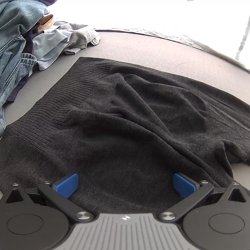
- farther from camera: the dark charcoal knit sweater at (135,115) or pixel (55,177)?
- the dark charcoal knit sweater at (135,115)
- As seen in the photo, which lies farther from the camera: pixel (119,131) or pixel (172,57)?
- pixel (172,57)
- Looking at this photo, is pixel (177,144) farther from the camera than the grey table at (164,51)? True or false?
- false
